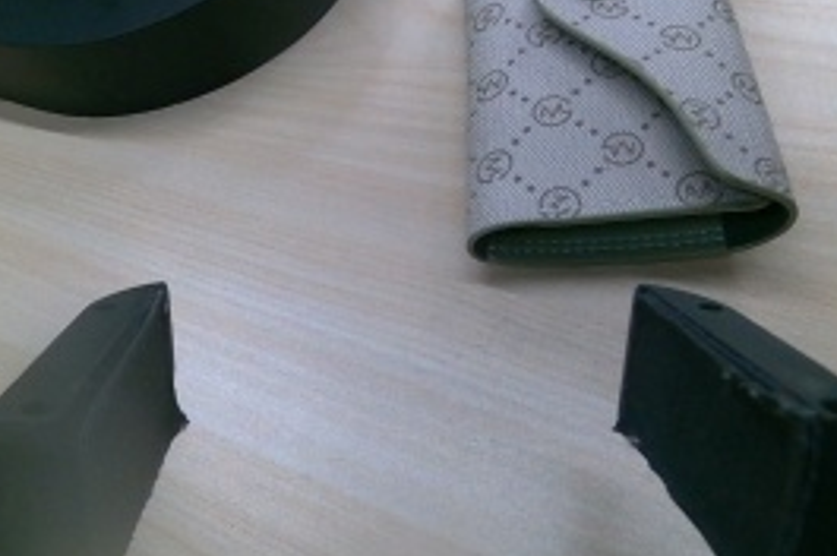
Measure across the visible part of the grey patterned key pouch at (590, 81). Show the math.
Actual span ≈ 6.1 cm
Edge pixels: (468, 85), (752, 78)
Span in the image = sqrt((752 - 468)^2 + (85 - 78)^2) = 284 px
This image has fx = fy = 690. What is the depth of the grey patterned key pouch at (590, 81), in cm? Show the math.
Depth = focal length * actual span / span in the image = 690 * 6.1 / 284 = 14.8 cm
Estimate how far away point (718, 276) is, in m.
0.15
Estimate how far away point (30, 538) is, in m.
0.07
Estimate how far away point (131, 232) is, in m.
0.19
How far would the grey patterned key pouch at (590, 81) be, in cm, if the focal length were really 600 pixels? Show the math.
Depth = focal length * actual span / span in the image = 600 * 6.1 / 284 = 12.9 cm
